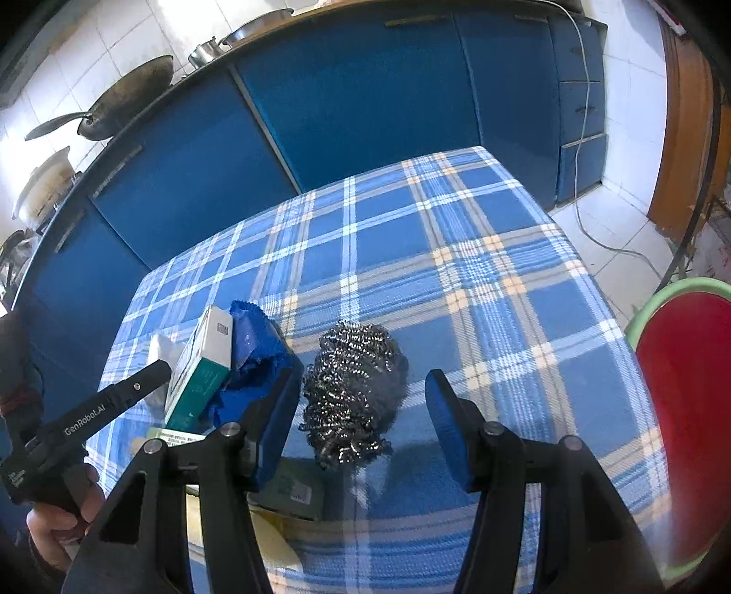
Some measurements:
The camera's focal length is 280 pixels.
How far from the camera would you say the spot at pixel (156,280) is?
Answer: Maybe 35.7 centimeters.
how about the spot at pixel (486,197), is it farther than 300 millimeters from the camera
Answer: No
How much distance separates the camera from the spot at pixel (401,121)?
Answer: Roughly 49.5 centimeters from the viewpoint.
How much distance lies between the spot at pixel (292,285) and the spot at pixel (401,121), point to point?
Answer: That's roughly 47.8 centimeters.
